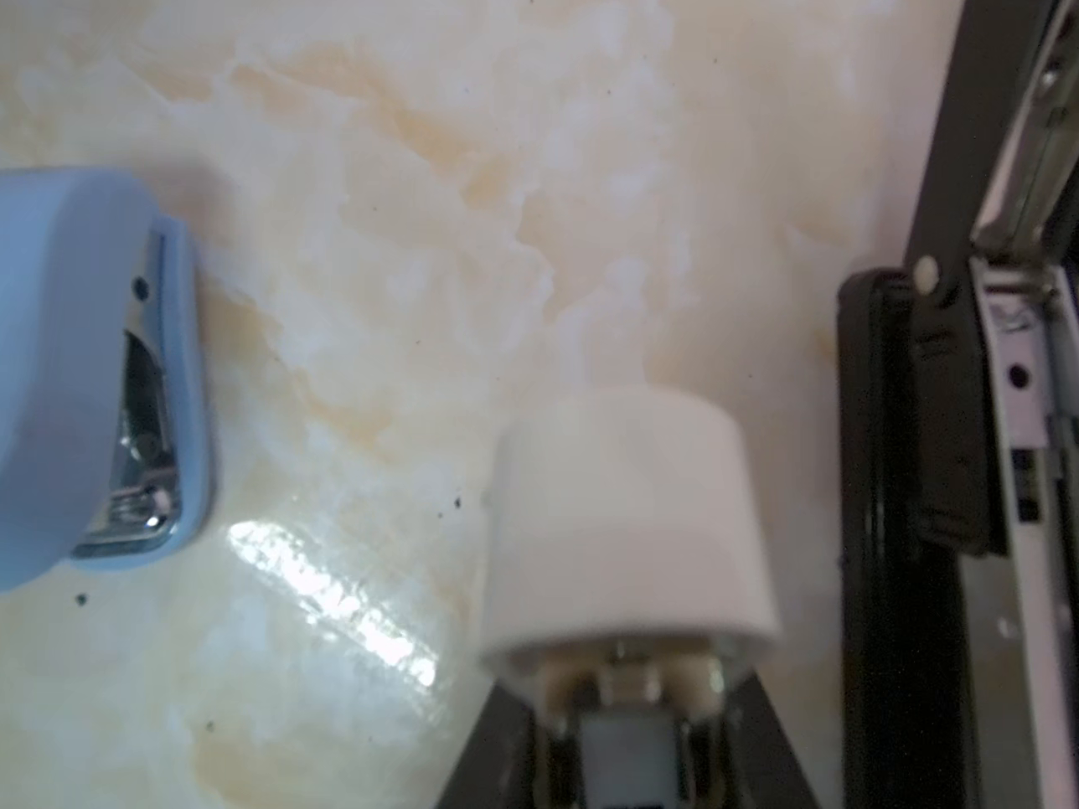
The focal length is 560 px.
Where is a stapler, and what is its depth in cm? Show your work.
Position in the image: (15, 419)
Edge pixels: (0, 172), (20, 584)
Size in pixels = sqrt((20 - 0)**2 + (584 - 172)**2) = 412 px
True size ~ 5.6 cm
Distance from the camera = focal length * true size / size in pixels = 560 * 5.6 / 412 = 7.6 cm
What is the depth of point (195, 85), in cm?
11.2
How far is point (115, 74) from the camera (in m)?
0.11
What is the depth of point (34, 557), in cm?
7.4
